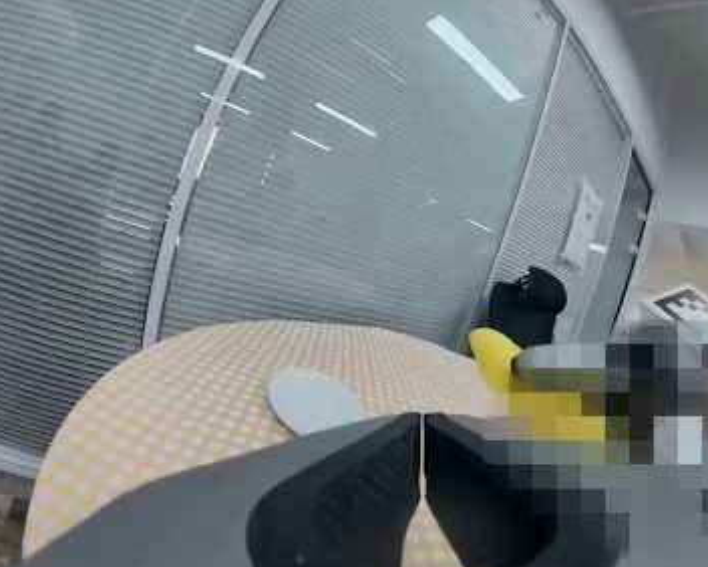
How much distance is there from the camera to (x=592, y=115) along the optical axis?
121.6cm

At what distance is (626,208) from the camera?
1855 mm

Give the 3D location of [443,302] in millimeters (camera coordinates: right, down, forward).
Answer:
(335, 75, 1107)

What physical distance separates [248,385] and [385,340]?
453mm

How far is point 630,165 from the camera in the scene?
1674mm

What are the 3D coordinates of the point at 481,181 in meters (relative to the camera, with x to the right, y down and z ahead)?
(0.468, -0.382, 1.022)

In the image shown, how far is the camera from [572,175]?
125.1cm

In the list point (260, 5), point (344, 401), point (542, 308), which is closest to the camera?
point (344, 401)

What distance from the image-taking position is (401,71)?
0.79 m

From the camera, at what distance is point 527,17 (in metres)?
0.89

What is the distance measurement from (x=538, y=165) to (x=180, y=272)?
1.39 metres

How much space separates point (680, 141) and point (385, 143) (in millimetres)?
3280

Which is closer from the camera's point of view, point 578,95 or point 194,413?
point 194,413

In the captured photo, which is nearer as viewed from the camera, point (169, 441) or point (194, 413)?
point (169, 441)

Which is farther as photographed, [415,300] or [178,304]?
[415,300]

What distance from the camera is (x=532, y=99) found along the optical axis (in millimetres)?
1014

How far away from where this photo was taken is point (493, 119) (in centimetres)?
96.8

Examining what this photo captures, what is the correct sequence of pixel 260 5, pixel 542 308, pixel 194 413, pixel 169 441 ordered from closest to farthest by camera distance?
pixel 169 441
pixel 194 413
pixel 260 5
pixel 542 308

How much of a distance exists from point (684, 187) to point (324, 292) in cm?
327.9

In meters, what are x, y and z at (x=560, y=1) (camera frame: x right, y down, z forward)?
(0.931, -1.383, 0.898)

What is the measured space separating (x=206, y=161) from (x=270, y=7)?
0.43m

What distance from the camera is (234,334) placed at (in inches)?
21.84

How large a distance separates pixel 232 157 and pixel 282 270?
31.7 cm
